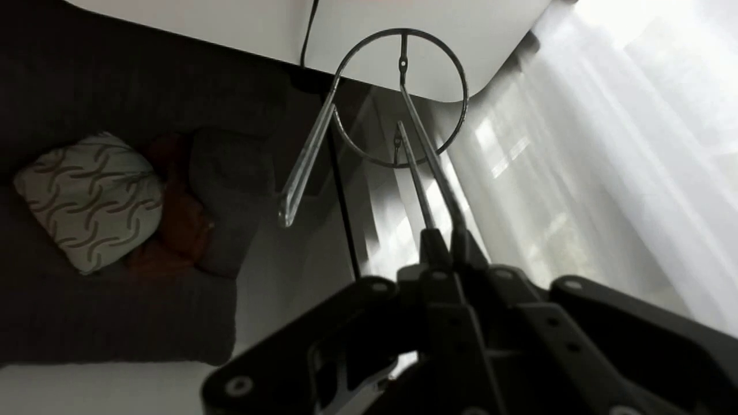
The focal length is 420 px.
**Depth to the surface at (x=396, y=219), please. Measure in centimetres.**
It's about 117.9 cm away.

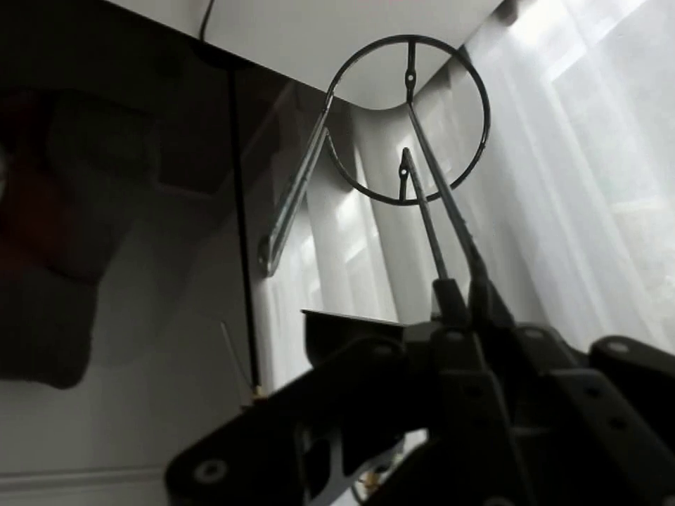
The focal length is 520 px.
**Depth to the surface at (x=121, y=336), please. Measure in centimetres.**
It's about 174.4 cm away.

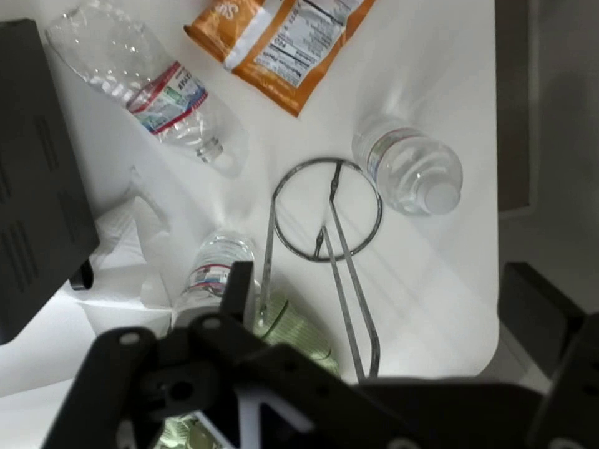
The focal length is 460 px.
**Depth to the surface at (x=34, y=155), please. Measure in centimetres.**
It's about 39.1 cm away.

